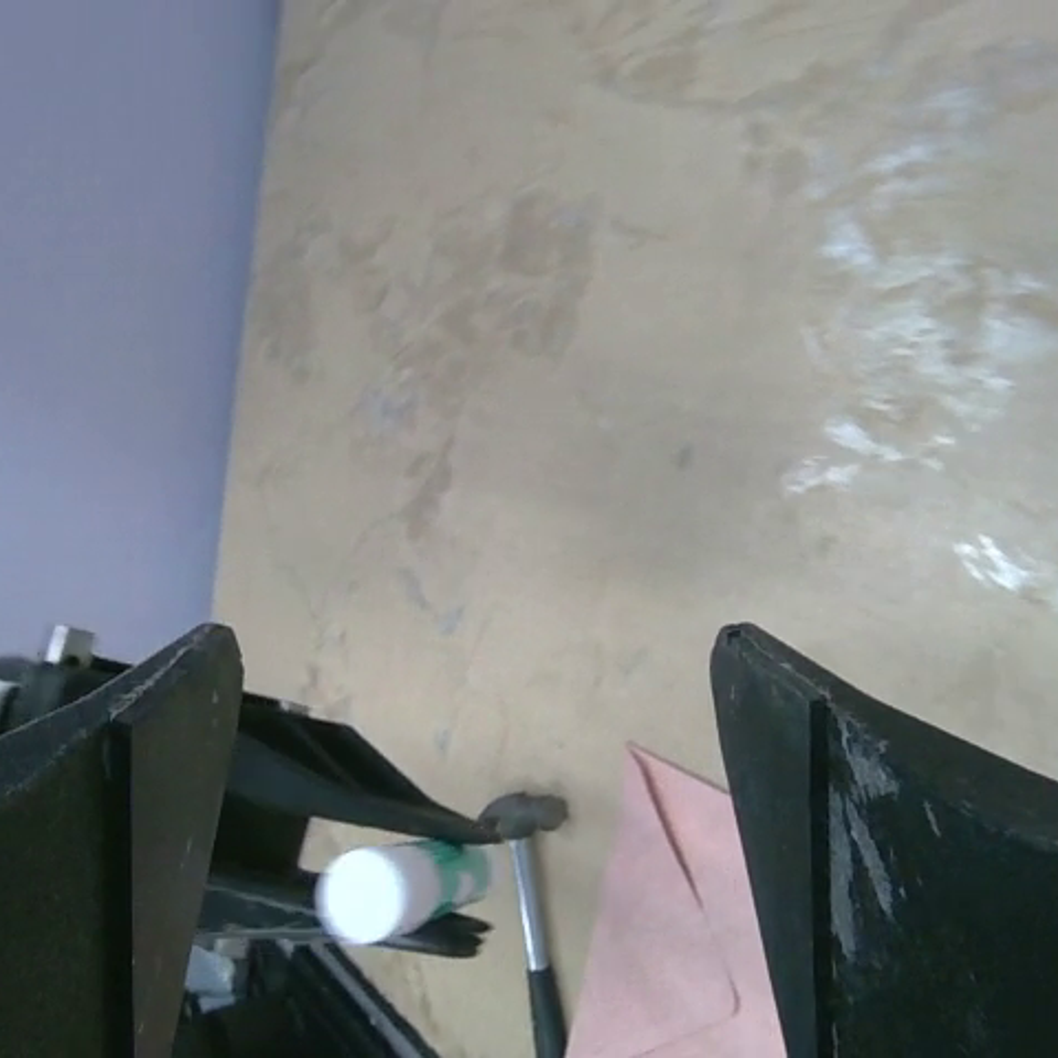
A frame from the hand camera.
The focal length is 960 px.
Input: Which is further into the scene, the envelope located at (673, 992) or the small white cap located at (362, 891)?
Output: the envelope
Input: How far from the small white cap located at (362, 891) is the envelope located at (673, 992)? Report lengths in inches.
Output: 10.6 inches
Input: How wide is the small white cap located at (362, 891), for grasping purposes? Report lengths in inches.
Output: 0.8 inches
